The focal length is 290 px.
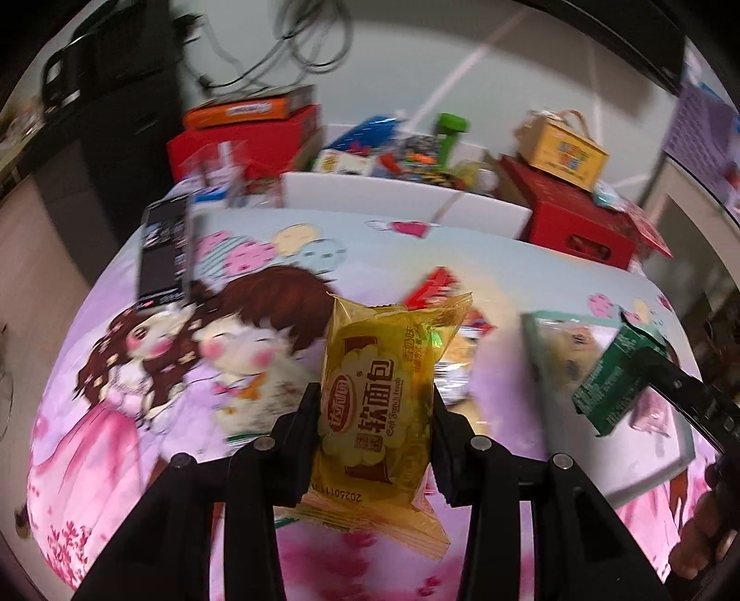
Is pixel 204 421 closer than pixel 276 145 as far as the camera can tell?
Yes

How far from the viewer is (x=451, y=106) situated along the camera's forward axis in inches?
20.14

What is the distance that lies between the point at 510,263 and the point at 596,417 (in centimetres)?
27.0

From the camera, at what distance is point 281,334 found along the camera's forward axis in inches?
10.18

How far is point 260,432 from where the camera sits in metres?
0.20

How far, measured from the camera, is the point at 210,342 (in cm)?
24.3

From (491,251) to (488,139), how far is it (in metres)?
0.41

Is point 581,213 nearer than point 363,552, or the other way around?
point 363,552

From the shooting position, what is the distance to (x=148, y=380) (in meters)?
0.21

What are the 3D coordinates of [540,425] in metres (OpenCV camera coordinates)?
(0.166, 0.104, 0.225)

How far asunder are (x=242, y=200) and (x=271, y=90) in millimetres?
259

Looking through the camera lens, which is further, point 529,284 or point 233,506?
point 529,284

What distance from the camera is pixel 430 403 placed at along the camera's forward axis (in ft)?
0.31

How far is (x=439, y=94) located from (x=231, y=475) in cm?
73.6

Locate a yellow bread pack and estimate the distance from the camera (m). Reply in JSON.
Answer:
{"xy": [377, 407], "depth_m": 0.089}

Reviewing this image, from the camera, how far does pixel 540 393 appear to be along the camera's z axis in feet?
0.79

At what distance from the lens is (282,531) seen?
161 millimetres

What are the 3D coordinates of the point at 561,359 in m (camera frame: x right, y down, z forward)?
(0.190, 0.041, 0.232)
